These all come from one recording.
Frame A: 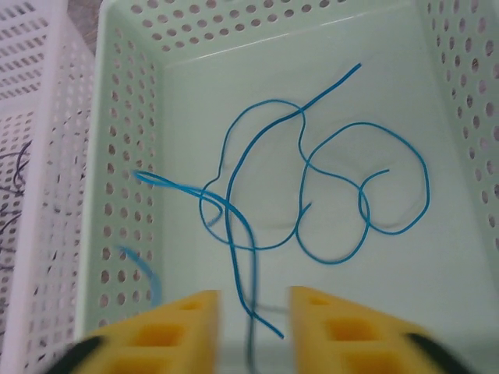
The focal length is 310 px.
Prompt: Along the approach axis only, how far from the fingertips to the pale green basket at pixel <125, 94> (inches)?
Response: Close to 7.2 inches.

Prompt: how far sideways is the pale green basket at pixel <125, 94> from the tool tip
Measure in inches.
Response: My estimate is 4.0 inches left.

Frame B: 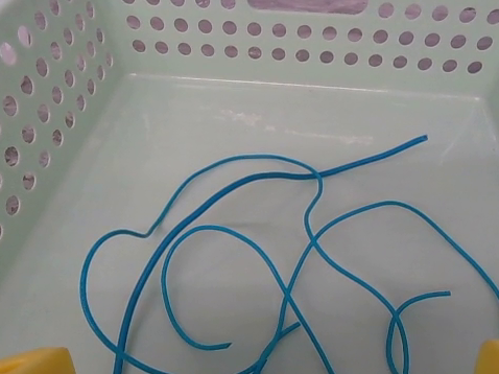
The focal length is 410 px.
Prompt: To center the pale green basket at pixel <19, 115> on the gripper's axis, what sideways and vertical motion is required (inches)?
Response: You'd go 4.3 inches left and 1.3 inches up.

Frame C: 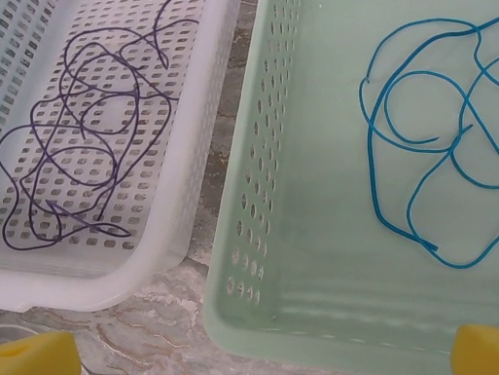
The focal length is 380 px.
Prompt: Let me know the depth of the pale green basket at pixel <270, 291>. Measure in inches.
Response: That's 9.5 inches.

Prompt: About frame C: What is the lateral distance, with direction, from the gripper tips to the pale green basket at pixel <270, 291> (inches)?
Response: Best guess: 0.2 inches right.

